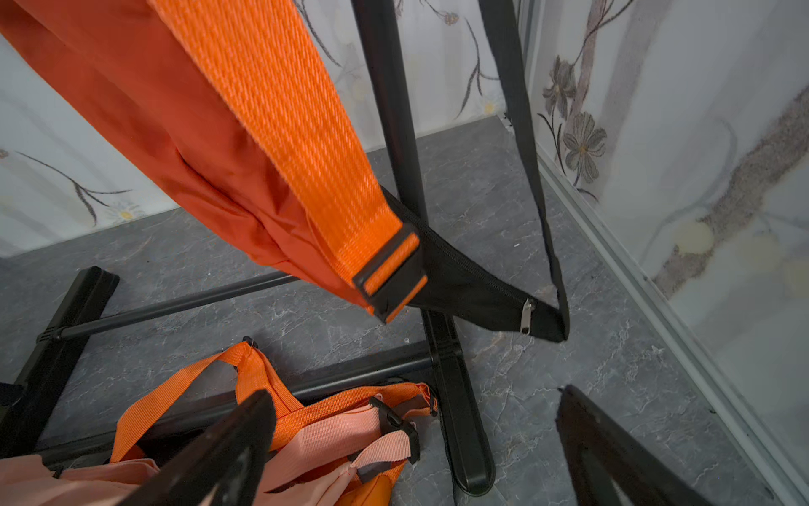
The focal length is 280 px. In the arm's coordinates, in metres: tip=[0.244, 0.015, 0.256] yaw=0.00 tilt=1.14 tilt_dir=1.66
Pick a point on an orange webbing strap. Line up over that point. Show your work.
Orange webbing strap: at (248, 44)
Where the gripper would land: (455, 459)
Error right in the image ≈ -0.045 m
Error up in the image ≈ 0.094 m
Image right, in the arm's axes = (cos(yaw), sin(yaw)) = (cos(0.00), sin(0.00)) = (1.000, 0.000)
Image up, in the arm's axes = (-sin(yaw), cos(yaw)) = (0.000, 1.000)
Move = error right × image right + error up × image up = -0.045 × (1.000, 0.000) + 0.094 × (0.000, 1.000) = (-0.045, 0.094) m
New position = tip + move = (0.244, 0.015) + (-0.045, 0.094) = (0.199, 0.109) m
Length of the move = √((-0.045)² + 0.094²) = 0.104 m
Already lined up (within 0.02 m)? 0.104 ≥ 0.02, so no
